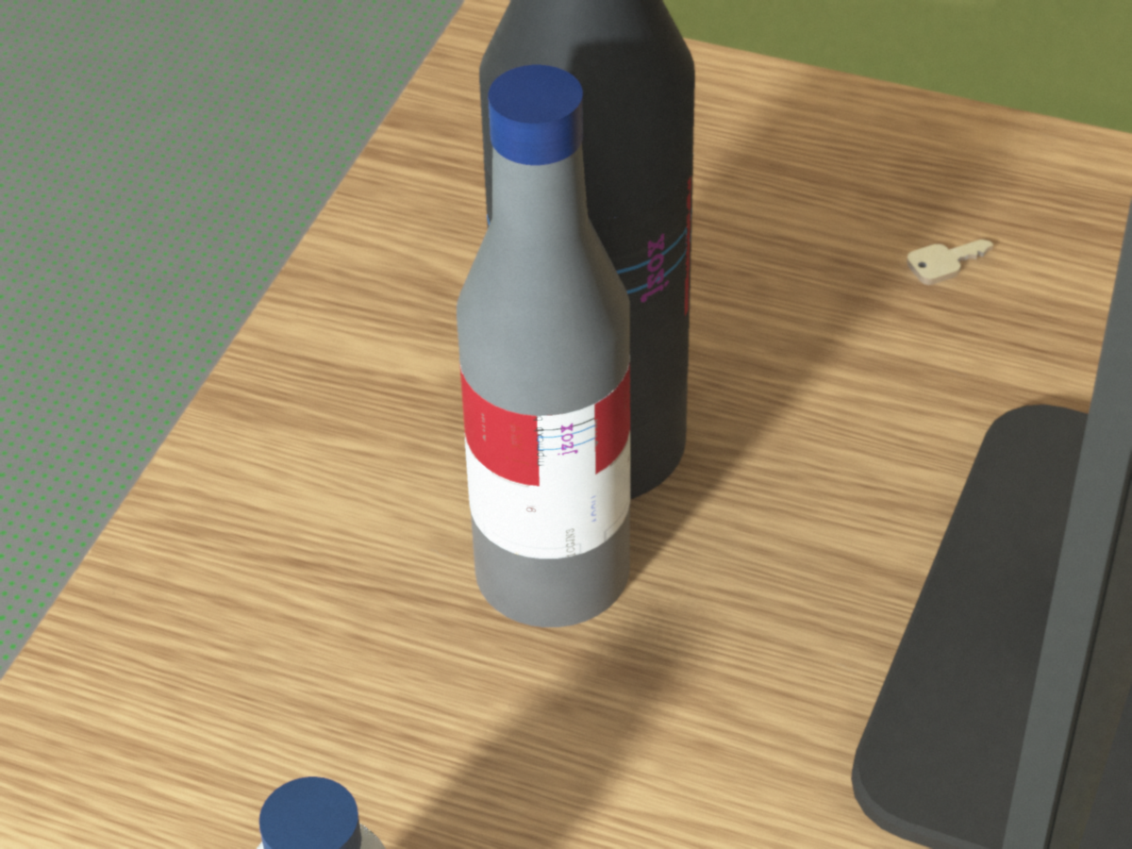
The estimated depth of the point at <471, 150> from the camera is 1100 mm.
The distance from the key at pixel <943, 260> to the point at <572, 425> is 275 mm.
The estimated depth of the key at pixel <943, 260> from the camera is 1036 mm.
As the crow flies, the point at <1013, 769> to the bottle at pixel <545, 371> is 219 mm.
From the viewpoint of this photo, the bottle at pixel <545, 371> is 805 mm away.
